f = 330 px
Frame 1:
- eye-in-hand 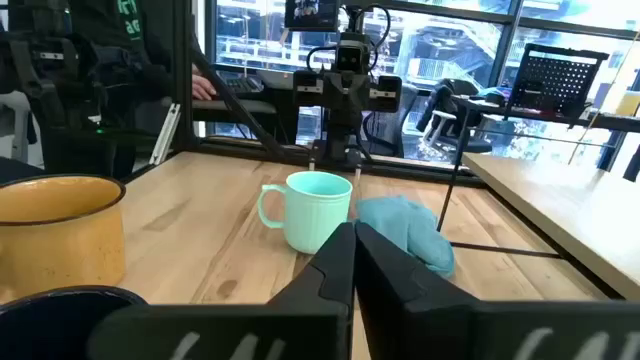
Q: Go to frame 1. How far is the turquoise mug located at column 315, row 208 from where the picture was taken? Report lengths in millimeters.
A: 392
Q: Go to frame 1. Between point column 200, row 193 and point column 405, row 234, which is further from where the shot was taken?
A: point column 200, row 193
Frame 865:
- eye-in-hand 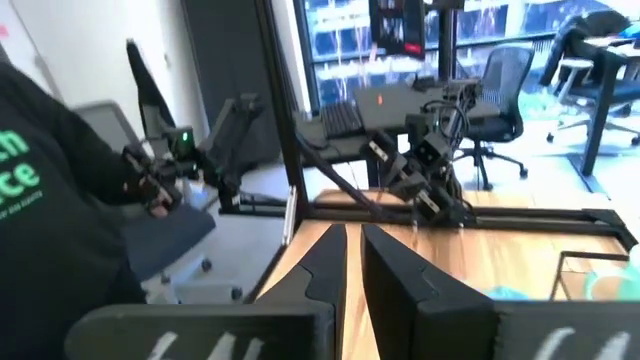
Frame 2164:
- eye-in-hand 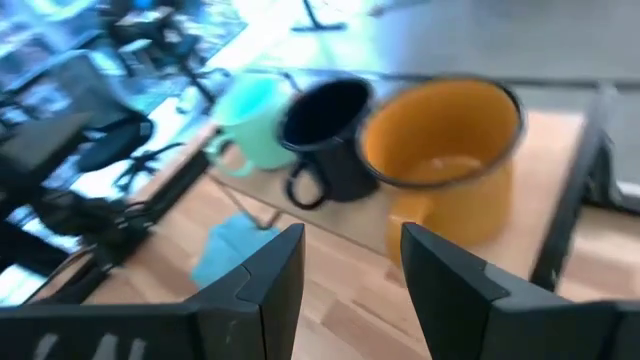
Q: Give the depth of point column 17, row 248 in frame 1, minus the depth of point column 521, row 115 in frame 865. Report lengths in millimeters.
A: -2348
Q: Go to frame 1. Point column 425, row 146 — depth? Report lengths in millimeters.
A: 3661
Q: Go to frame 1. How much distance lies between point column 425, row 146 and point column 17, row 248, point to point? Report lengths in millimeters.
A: 3685
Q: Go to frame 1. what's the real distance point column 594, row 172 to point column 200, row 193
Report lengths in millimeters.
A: 602
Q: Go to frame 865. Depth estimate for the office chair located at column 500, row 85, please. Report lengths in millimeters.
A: 2683
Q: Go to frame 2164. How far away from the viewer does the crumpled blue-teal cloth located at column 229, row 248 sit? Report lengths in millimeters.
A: 499
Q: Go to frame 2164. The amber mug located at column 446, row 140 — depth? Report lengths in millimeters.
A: 277
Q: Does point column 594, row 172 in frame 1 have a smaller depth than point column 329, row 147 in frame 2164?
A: no
